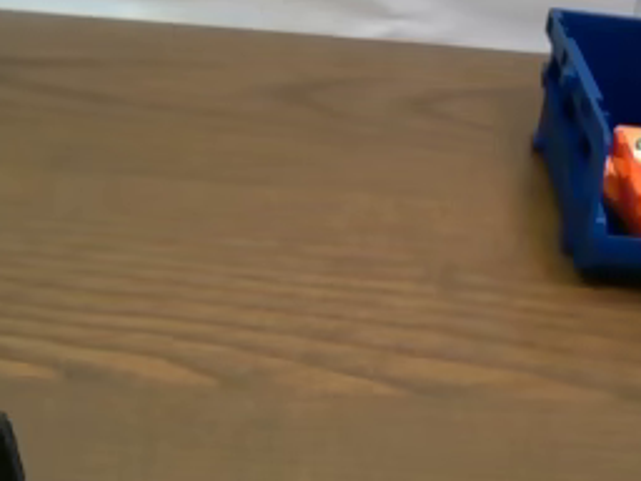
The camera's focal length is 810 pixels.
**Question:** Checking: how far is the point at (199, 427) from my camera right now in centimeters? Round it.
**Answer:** 32 centimeters

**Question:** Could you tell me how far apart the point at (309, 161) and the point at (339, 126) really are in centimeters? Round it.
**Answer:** 5 centimeters

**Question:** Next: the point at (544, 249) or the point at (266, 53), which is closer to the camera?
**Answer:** the point at (544, 249)

